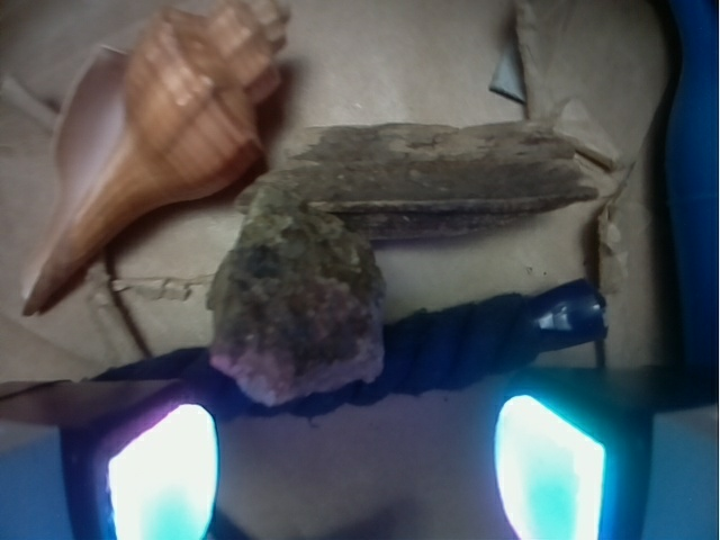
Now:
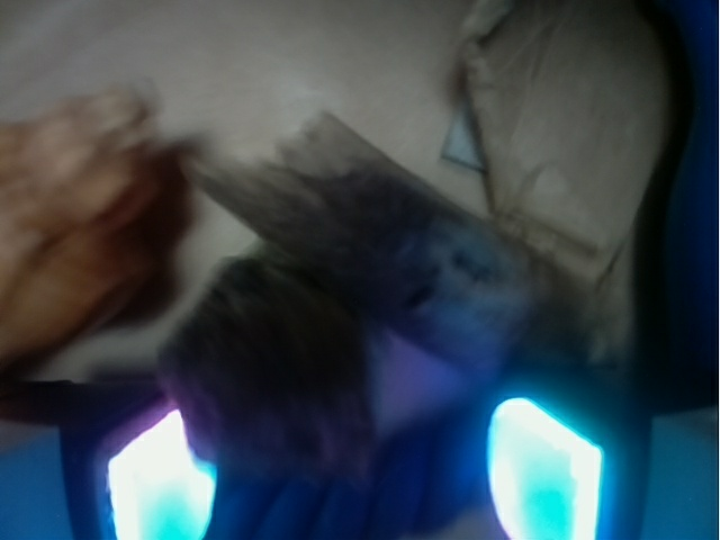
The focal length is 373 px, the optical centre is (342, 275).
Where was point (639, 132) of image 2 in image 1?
[644, 80]
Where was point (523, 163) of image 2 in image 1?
[554, 95]
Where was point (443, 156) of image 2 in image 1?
[491, 89]
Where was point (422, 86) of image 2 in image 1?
[477, 33]
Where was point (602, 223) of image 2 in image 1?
[616, 147]
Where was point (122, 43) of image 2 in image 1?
out of view
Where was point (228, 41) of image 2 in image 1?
out of view
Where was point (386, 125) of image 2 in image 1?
[448, 60]
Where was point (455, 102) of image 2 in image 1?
[501, 47]
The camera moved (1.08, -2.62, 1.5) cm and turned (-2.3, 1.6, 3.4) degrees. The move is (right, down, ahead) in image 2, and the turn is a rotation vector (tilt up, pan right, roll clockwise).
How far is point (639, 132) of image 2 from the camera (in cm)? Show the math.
In image 1: (644, 80)
Lens distortion: too large to triangulate
Estimated depth ≈ 6.2 cm
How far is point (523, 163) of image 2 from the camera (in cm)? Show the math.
In image 1: (554, 95)
Lens distortion: too large to triangulate
Estimated depth ≈ 6.3 cm
